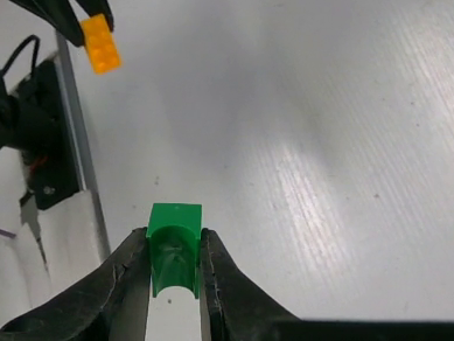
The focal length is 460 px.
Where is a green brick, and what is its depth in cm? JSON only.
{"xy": [173, 241], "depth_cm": 13.4}
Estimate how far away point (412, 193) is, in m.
0.34
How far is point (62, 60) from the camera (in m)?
0.61
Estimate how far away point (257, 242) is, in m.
0.41
